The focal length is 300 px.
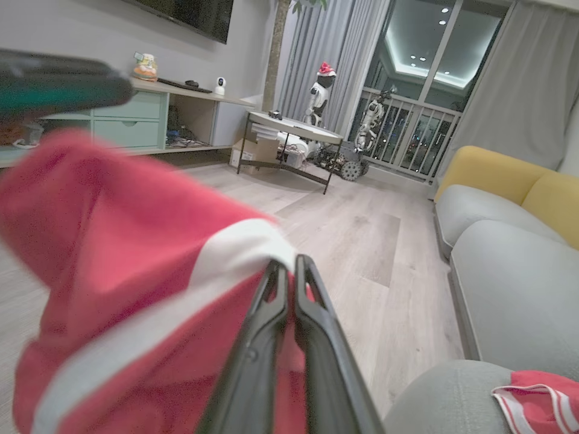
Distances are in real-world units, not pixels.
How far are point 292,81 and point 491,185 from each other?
2440 mm

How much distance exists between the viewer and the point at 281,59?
328.0 cm

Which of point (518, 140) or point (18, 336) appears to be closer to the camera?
point (18, 336)

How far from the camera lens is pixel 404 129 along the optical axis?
3.807 metres

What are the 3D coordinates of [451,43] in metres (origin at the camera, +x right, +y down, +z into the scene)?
(1.899, -2.040, 3.496)

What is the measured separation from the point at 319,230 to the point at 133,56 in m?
1.577

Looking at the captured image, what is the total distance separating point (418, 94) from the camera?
3715mm

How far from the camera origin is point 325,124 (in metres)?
3.795

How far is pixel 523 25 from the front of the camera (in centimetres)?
295.6

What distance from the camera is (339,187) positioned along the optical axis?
2.838 m

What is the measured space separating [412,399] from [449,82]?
13.136 feet

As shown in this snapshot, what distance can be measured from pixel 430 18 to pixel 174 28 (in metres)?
3.065

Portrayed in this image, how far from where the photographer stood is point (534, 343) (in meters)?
0.670

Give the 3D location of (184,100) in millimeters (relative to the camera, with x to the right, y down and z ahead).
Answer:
(-799, -886, 2287)

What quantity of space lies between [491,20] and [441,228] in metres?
2.904

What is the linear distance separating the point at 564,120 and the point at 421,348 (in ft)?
10.537

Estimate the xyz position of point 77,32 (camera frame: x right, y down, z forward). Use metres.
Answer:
(-1.104, -0.964, 1.533)

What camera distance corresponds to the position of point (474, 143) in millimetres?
3290

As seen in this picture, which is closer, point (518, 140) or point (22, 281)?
point (22, 281)

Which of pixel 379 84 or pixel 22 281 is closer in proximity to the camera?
pixel 22 281

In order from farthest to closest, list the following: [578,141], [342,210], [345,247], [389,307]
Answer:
[578,141] > [342,210] > [345,247] > [389,307]

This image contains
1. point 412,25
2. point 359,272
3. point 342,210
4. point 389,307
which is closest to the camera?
point 389,307

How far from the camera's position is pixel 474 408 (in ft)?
1.266
